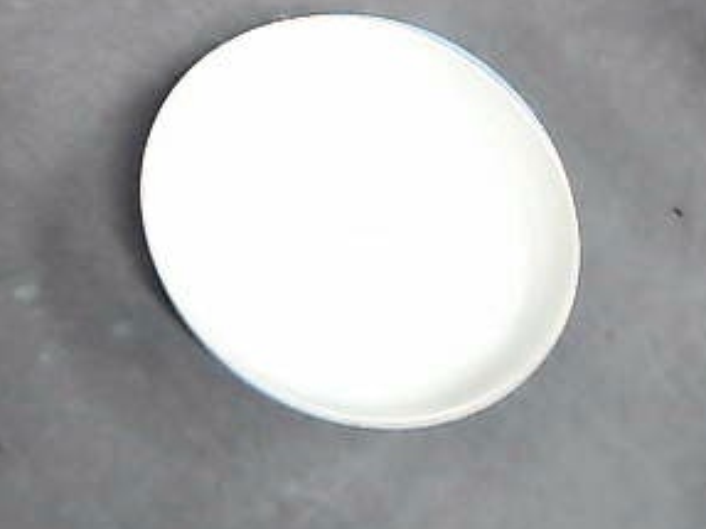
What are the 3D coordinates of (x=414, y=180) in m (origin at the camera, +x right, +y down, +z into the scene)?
(0.029, -0.040, 0.531)

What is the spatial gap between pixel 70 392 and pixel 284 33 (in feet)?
0.63

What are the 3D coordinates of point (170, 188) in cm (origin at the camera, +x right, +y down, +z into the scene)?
(-7.9, -3.3, 48.5)

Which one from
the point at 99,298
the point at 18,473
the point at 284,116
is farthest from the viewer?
the point at 284,116

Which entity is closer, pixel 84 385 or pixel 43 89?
pixel 84 385

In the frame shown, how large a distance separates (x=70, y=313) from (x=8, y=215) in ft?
0.17

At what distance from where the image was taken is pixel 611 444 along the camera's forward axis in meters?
0.52

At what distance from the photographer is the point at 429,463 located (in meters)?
0.49

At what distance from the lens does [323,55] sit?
53.0 centimetres

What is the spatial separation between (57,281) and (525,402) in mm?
217

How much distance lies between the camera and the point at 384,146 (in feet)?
1.75

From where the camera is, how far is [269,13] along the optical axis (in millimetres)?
553

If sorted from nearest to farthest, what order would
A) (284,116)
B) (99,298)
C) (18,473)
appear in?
1. (18,473)
2. (99,298)
3. (284,116)

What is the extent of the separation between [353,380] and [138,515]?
0.351 feet

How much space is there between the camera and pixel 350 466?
1.588ft

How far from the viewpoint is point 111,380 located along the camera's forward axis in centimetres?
47.2

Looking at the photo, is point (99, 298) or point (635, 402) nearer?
point (99, 298)

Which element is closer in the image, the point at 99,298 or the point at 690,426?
the point at 99,298

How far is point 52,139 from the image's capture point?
1.654 feet

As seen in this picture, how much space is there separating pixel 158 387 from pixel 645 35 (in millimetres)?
318

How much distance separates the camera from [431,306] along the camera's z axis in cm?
51.1

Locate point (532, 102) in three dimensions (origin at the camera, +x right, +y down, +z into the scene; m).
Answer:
(0.091, -0.082, 0.570)

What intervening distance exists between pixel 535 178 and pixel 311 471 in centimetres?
17.3
